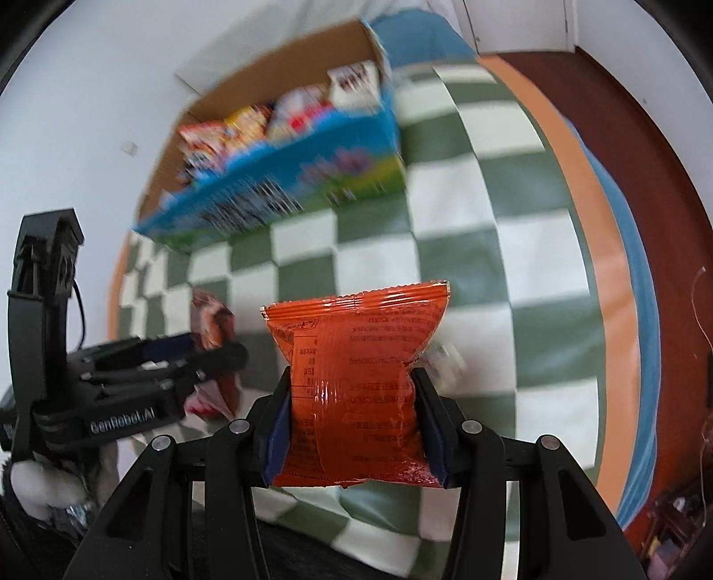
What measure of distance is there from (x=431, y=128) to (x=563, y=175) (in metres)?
0.149

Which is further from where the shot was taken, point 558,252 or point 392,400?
point 558,252

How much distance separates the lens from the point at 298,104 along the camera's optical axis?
29.3 cm

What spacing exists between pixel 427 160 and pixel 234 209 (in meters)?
0.207

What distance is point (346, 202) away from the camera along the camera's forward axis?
268 millimetres

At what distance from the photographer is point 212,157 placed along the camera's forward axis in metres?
0.340

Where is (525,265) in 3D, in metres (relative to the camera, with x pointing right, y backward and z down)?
(0.145, -0.203, -0.032)

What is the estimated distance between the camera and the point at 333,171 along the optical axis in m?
0.220

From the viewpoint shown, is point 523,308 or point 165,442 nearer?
point 165,442

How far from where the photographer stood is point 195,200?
23.0 cm

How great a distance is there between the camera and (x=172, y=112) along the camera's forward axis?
42.95 inches

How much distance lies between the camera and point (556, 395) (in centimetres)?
18.1

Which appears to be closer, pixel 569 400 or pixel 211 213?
pixel 569 400

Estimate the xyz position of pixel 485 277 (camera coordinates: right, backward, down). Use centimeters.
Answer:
(11.0, -21.4, -2.1)

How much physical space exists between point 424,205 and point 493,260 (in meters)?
0.082

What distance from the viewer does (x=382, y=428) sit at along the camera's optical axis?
83 millimetres

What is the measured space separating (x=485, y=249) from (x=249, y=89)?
1.354 feet
